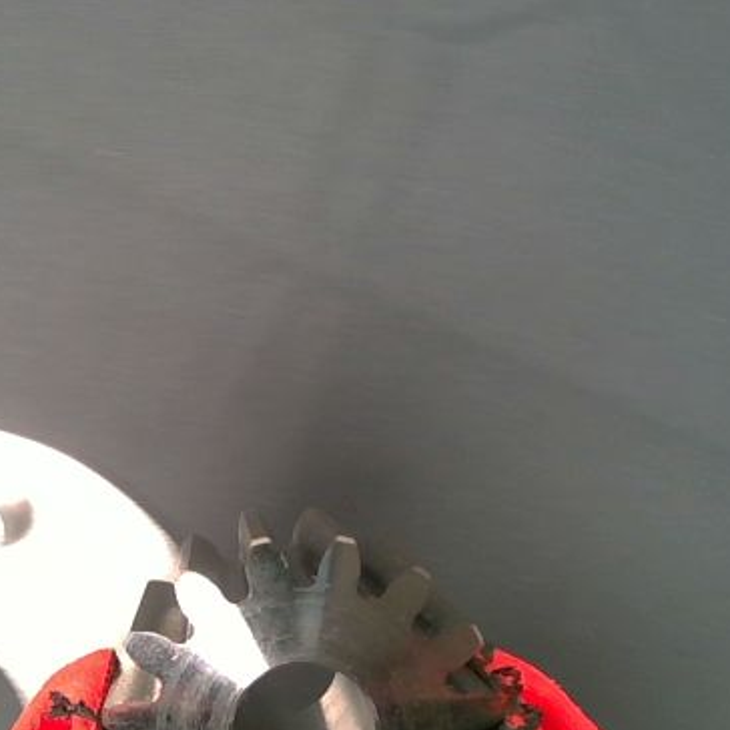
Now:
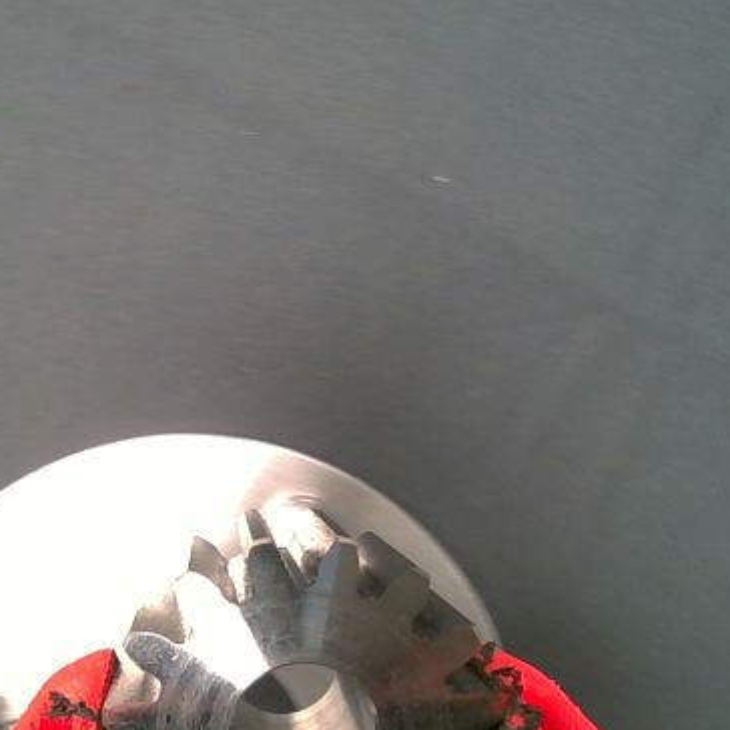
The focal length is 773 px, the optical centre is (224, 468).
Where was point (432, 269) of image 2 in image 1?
[121, 240]
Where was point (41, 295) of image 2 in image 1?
out of view
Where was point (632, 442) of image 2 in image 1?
[336, 397]
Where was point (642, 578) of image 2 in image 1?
[361, 532]
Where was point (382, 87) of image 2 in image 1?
[54, 65]
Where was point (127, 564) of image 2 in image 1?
out of view
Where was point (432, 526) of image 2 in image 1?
[143, 493]
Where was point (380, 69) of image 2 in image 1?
[51, 47]
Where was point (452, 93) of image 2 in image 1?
[123, 67]
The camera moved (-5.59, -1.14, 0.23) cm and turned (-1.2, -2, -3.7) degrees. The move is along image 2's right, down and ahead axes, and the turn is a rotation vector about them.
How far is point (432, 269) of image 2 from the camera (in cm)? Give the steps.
Same point in image 1: (121, 240)
Lens distortion: small
Corrected for the turn = (121, 240) rotated by (1.2, 2, 3.7) degrees = (163, 218)
Disparity in x = 163 - 432 = -269 px
Pixels from centre = 163 - 224 = -61 px
Depth = (focal length · move right - pixels from centre · move ahead) / disparity = (773 · (-5.59) - (-61) · 0.23) / (-269) = (-4321.07 - (-14.03)) / (-269) = -4307.04 / (-269) = 16.0 cm
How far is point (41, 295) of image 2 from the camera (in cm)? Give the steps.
Same point in image 1: out of view, so can't triangulate
Depth by eye ≈ 15.8 cm
